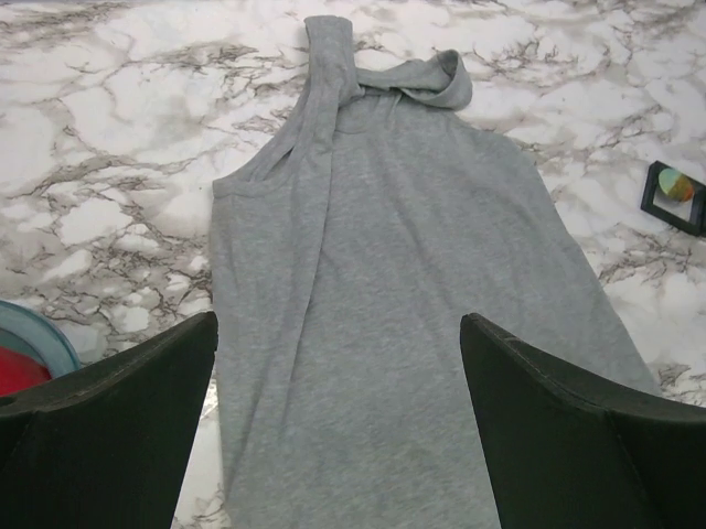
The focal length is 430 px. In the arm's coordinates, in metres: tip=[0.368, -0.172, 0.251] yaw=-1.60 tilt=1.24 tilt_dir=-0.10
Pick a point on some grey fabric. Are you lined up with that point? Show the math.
Grey fabric: at (386, 219)
Going straight down, the gripper lands at: (298, 387)
Error right in the picture ≈ 0.079 m
Error up in the picture ≈ 0.160 m
Picture right, in the arm's axes = (cos(yaw), sin(yaw)) = (cos(-1.60), sin(-1.60)) = (-0.029, -1.000)
Picture up, in the arm's axes = (-sin(yaw), cos(yaw)) = (1.000, -0.029)
Move = error right · picture right + error up · picture up = 0.079 · (-0.029, -1.000) + 0.160 · (1.000, -0.029) = (0.158, -0.084) m
Goal = tip + move = (0.368, -0.172) + (0.158, -0.084) = (0.526, -0.256) m
Length of the move = √(0.158² + (-0.084)²) = 0.179 m
Lined up (within 0.02 m)? 0.179 ≥ 0.02, so no
